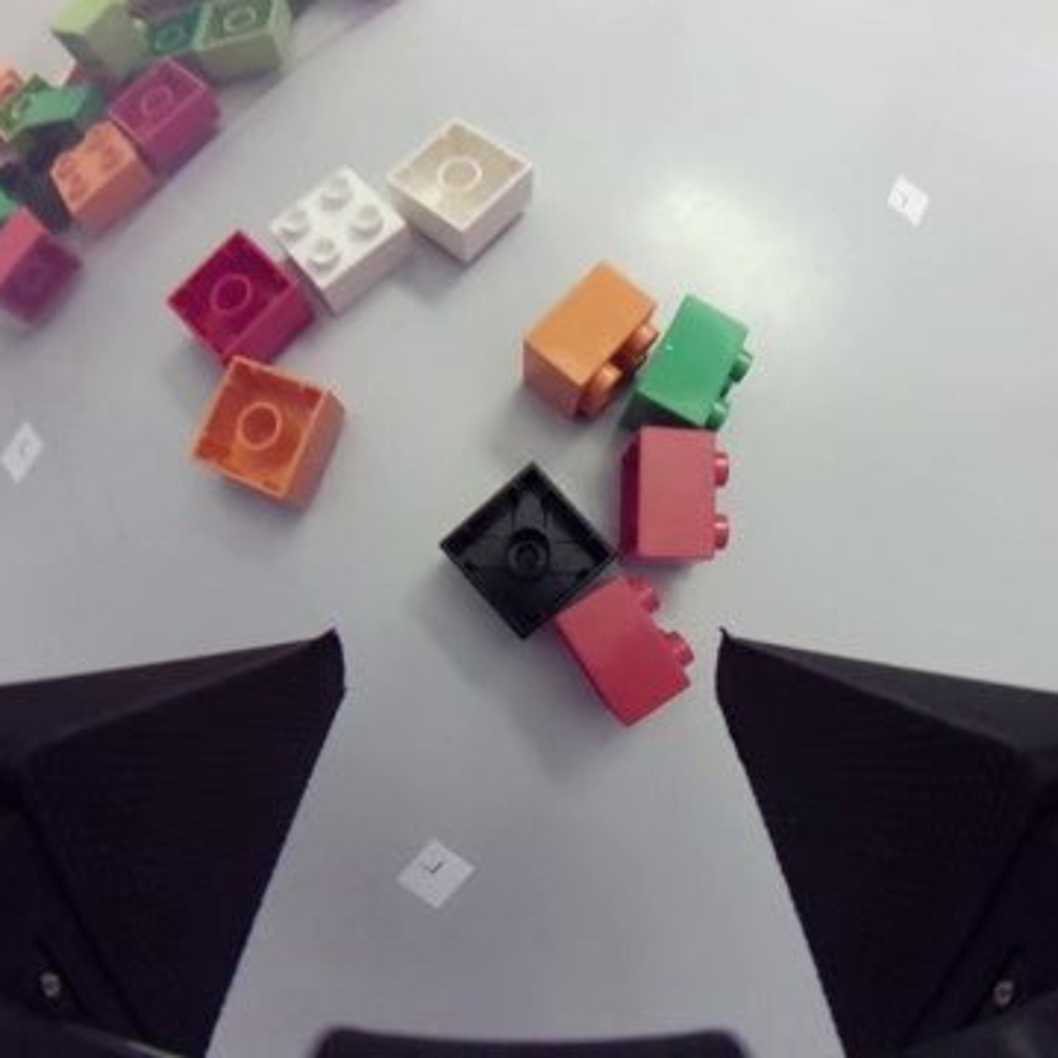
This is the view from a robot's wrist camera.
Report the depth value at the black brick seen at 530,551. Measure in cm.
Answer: Roughly 16.6 cm
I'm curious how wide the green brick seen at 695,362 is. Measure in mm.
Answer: Roughly 22 mm
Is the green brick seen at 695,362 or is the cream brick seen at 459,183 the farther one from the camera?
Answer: The cream brick
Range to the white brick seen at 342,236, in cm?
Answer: Roughly 18.2 cm
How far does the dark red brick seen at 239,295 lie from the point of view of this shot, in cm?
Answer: Roughly 18.4 cm
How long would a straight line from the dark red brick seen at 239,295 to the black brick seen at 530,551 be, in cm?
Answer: Roughly 11.6 cm
